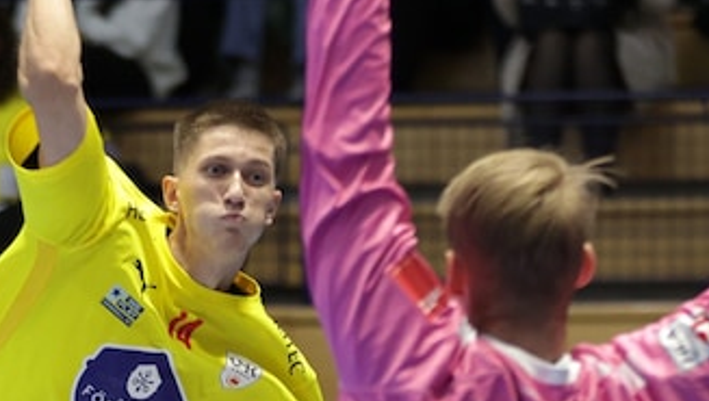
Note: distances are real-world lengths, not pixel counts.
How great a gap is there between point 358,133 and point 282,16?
45.6 feet

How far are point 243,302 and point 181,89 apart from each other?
9981 millimetres

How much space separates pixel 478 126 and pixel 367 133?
12.6 metres

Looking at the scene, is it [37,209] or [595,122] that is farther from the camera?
[595,122]

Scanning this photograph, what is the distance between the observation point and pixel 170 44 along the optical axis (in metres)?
19.8

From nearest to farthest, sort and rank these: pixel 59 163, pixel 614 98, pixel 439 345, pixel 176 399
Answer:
1. pixel 439 345
2. pixel 59 163
3. pixel 176 399
4. pixel 614 98

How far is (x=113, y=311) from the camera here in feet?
31.9

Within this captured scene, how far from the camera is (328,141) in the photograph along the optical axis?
6731 mm

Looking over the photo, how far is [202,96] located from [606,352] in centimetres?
1278

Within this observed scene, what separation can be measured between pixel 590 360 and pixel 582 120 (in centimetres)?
1143

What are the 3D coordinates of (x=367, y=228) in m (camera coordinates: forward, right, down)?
(6.76, 0.02, 0.04)

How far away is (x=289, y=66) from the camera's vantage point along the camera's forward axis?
2089cm

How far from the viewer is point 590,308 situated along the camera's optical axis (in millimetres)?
18270

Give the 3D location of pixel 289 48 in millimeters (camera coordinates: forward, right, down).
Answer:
(20723, -272, -635)

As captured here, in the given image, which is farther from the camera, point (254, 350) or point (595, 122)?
point (595, 122)

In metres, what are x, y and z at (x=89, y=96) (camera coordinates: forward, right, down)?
(19.11, -1.02, -0.40)

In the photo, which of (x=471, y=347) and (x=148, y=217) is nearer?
(x=471, y=347)

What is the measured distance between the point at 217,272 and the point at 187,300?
0.37ft

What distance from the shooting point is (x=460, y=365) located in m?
6.84

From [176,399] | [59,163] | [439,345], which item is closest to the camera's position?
[439,345]

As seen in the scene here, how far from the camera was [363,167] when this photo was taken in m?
6.74

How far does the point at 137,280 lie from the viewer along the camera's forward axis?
9770 millimetres

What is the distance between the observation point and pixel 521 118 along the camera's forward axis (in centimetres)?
1904
